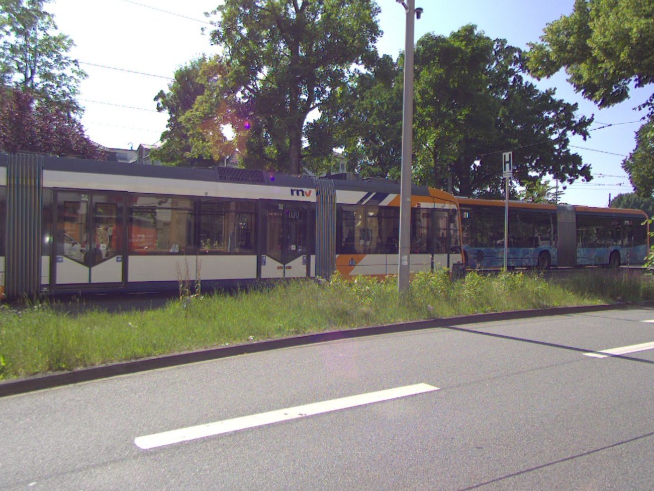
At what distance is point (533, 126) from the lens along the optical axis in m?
50.0

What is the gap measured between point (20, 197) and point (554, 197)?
30.8 meters

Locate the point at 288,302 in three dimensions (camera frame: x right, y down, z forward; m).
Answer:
(-0.70, 0.96, 8.75)

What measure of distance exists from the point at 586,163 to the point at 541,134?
5.42 meters

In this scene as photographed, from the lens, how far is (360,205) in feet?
50.1

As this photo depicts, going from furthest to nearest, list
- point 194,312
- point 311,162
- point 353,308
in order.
point 311,162, point 353,308, point 194,312

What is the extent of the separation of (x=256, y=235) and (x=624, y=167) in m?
50.2

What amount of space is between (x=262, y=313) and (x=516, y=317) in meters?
4.83

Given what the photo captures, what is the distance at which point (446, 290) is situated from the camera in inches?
421

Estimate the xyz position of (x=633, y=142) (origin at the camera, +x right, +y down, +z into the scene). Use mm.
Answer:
(31105, -10069, 51970)

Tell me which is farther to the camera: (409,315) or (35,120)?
(35,120)

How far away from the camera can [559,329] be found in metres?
8.36

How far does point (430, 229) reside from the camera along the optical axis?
55.2 ft

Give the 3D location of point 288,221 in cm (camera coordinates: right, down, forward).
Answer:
(-129, -77, 1618)

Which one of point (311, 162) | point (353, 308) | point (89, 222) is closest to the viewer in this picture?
point (353, 308)

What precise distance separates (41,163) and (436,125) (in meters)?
21.6

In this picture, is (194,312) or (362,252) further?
(362,252)

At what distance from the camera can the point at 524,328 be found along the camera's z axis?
8419 millimetres

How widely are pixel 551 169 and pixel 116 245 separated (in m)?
48.9

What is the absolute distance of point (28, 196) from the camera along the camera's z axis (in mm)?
10444

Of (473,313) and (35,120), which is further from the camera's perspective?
(35,120)

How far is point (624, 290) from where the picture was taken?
44.5 feet

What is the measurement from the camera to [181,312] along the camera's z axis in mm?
7795
